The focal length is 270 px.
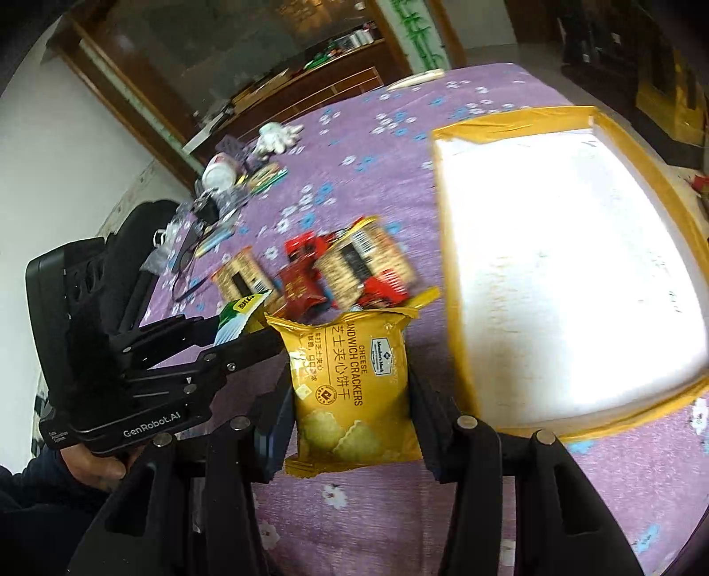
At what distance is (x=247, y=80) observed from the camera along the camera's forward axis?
232.0cm

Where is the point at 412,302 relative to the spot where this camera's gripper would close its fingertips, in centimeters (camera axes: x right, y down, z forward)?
(4.6, -3.3, 8.4)

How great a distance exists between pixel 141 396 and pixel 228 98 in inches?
66.96

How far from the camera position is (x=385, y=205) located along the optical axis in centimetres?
29.9

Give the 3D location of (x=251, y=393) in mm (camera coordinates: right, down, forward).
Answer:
(-103, 96, 250)

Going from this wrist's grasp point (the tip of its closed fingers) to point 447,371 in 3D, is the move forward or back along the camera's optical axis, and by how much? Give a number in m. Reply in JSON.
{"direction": "forward", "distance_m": 0.053}

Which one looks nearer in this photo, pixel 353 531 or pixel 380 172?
pixel 353 531

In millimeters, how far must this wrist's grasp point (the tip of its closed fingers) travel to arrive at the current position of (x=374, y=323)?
34

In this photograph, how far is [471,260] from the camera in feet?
0.701

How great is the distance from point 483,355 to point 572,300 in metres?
0.083

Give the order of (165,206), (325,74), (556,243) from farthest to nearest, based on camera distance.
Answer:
(165,206) → (325,74) → (556,243)

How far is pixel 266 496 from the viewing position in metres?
0.184

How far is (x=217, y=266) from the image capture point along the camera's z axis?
41.4 centimetres

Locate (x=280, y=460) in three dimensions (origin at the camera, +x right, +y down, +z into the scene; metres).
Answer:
(-0.024, 0.054, 0.077)

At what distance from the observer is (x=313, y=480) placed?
7.07 inches

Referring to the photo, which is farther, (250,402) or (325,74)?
(325,74)

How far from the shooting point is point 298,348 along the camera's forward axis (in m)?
0.105

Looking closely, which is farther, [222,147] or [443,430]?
[222,147]

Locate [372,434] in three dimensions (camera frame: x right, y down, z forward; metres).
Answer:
(0.008, 0.053, 0.096)

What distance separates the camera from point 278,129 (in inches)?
23.54

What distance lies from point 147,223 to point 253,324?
1.561 m

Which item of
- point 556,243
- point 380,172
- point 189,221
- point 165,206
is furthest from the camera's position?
point 165,206

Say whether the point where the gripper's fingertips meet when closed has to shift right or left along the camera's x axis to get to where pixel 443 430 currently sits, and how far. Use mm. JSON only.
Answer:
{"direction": "right", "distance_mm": 26}

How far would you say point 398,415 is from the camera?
0.100m

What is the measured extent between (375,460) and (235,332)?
109 mm

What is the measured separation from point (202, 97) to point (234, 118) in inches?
21.34

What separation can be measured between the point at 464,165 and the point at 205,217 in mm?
499
